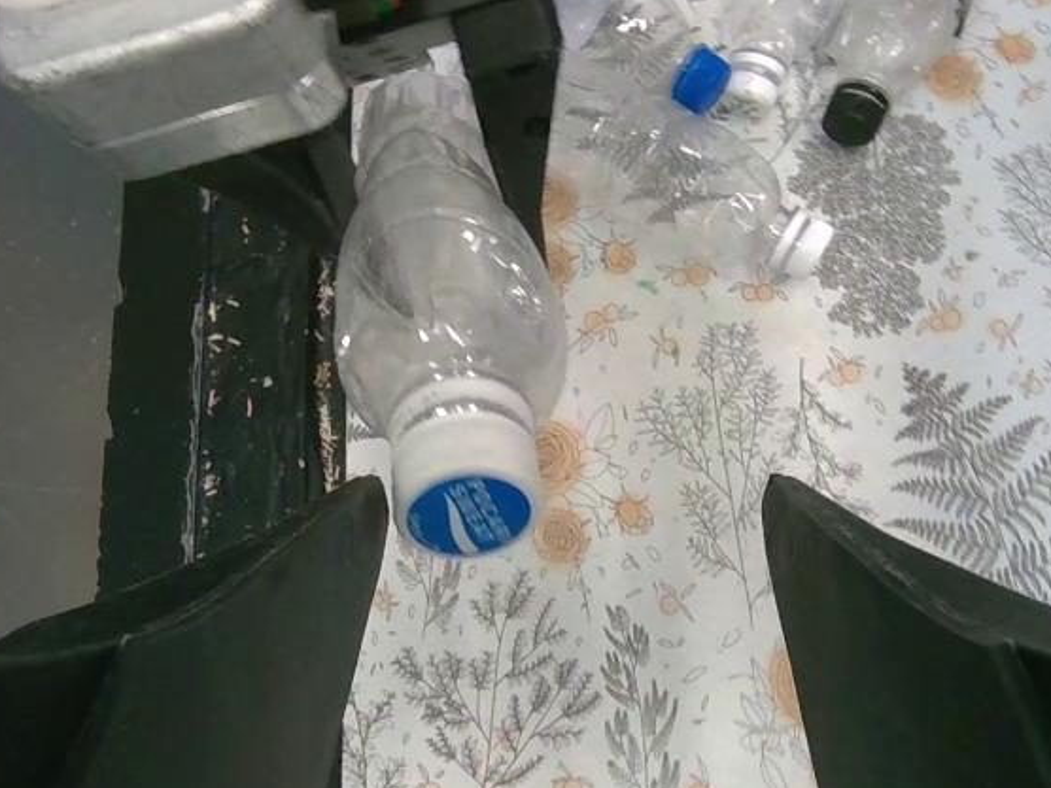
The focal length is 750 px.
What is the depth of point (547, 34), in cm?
15.5
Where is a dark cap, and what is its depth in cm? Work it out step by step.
Pixel: (855, 114)
Edges: (830, 102), (877, 125)
Size in the image = √((877 - 830)² + (125 - 102)²) = 52 px
Actual size ≈ 2.7 cm
Distance = focal length × actual size / size in the image = 750 × 2.7 / 52 = 38.9 cm
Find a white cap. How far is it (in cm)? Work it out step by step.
Pixel: (464, 454)
Edges: (459, 378), (470, 553)
Size in the image = √((470 - 459)² + (553 - 378)²) = 175 px
Actual size ≈ 3.5 cm
Distance = focal length × actual size / size in the image = 750 × 3.5 / 175 = 15.0 cm
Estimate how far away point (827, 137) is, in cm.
41.0
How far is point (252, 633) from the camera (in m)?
0.089
